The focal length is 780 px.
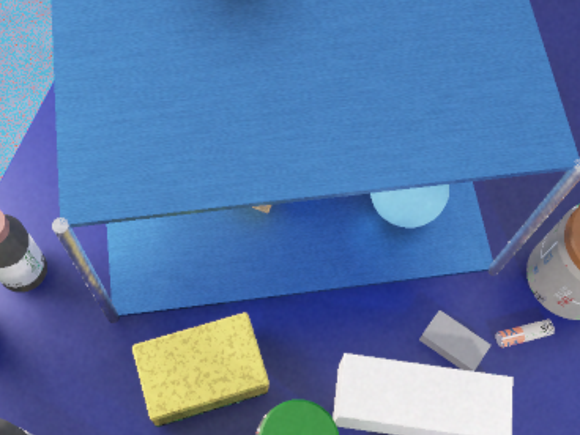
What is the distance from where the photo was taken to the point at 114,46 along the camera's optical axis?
566mm

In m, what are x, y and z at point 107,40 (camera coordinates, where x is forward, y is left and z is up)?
(0.568, 0.132, 0.128)

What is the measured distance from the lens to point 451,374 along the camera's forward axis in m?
0.647

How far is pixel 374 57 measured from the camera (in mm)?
572

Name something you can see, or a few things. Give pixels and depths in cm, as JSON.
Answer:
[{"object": "battery", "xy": [525, 333], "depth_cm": 70.1}]

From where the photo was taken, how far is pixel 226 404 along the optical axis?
26.27 inches

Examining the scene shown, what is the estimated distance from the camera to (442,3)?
0.594 metres

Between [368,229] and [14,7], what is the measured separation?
1518mm

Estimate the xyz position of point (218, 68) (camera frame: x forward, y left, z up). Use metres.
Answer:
(0.563, 0.051, 0.106)

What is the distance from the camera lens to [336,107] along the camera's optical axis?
554 millimetres

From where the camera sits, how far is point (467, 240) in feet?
2.443

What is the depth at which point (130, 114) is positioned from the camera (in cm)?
54.4
